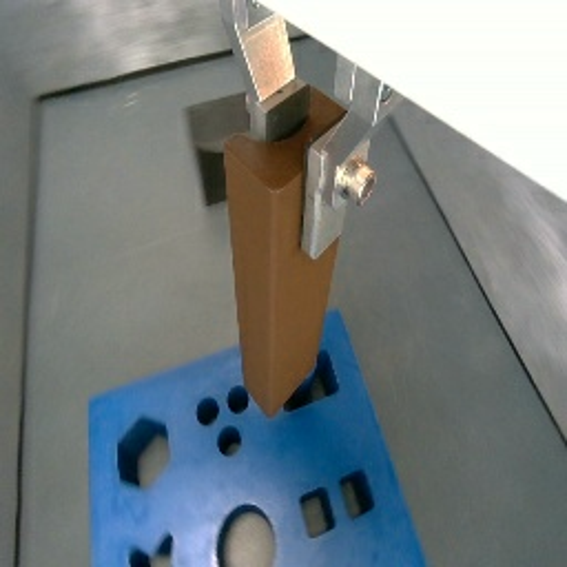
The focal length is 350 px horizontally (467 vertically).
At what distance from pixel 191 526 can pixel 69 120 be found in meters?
0.463

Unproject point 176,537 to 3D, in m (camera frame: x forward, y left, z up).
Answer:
(0.252, 0.074, -0.138)

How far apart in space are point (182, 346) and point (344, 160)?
28.9cm

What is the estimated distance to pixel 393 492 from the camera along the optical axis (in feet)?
0.873

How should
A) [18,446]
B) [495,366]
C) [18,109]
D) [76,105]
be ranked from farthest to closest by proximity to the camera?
[76,105]
[18,109]
[495,366]
[18,446]

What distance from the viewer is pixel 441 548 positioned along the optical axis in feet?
0.970

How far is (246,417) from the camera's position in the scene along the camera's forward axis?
287mm

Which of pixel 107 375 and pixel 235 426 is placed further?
pixel 107 375

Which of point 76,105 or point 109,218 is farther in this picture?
point 76,105

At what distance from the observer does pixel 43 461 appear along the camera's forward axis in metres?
0.316

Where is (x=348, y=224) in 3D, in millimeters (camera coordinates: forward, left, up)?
(432, -90, 57)

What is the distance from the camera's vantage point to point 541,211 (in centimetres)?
36.7

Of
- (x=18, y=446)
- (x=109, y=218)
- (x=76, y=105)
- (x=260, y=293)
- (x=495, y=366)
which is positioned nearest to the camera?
(x=260, y=293)

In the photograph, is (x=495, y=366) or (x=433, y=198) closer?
(x=495, y=366)

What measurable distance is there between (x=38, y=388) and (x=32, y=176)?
0.737 ft

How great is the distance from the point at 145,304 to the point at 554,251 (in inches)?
17.14

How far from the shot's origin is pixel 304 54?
0.572 metres

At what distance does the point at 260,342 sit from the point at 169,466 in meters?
0.137

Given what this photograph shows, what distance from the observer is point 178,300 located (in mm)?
386

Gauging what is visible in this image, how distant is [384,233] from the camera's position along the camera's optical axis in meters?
0.428

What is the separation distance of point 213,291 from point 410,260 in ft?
0.767

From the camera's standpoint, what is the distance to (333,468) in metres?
0.273

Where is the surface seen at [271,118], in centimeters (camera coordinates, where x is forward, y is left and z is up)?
(12.8, 0.2, 4.6)
